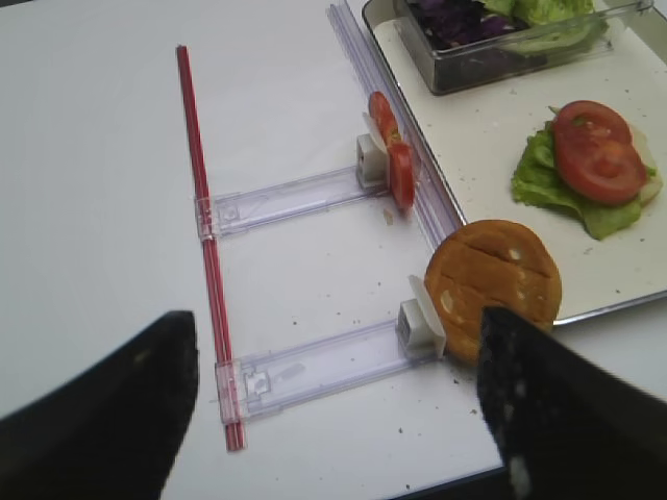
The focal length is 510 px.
The tomato slice @ (x=401, y=181) lies roughly 24.3 cm from the fingertips.
